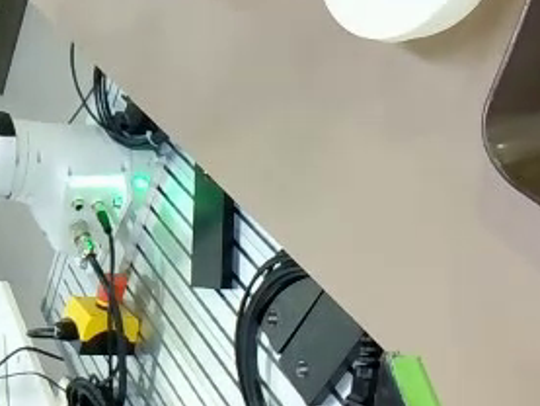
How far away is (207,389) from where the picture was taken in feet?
2.556

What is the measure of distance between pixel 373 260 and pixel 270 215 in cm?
10.3

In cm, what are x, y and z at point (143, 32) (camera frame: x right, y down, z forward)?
(-12.0, -16.5, 66.0)

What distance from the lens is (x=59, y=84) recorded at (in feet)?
9.587

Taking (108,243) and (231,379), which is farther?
(108,243)

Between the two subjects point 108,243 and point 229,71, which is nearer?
point 229,71

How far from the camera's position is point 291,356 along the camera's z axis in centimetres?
65.7

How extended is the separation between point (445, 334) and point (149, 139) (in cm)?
61.2

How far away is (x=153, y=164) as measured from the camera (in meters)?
0.907

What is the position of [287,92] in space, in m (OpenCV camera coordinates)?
(0.013, -0.076, 0.485)

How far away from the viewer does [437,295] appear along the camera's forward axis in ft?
1.221

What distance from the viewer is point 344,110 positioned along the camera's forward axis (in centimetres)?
43.9

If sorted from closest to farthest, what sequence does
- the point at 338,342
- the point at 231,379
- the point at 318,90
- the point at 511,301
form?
the point at 511,301
the point at 318,90
the point at 338,342
the point at 231,379

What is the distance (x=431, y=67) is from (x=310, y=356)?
33.3cm

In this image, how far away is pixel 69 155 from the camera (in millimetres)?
898

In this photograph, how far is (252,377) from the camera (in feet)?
2.325

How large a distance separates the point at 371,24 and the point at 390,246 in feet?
0.414

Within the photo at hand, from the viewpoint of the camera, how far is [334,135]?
1.463 feet

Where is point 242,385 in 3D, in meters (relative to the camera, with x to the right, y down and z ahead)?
(-0.025, 0.187, 0.710)

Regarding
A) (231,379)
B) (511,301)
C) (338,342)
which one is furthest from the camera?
(231,379)

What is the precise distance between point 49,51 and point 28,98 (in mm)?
308

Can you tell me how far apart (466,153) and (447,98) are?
3.3cm

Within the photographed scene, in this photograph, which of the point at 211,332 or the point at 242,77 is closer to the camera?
the point at 242,77
